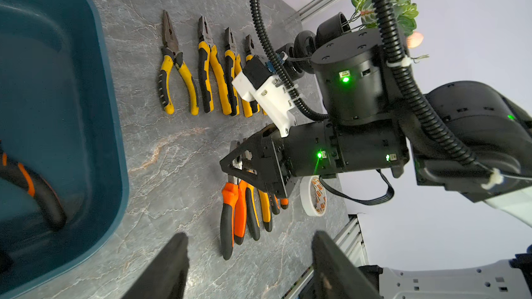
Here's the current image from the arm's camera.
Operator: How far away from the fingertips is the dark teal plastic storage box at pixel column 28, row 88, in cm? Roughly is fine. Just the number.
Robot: 25
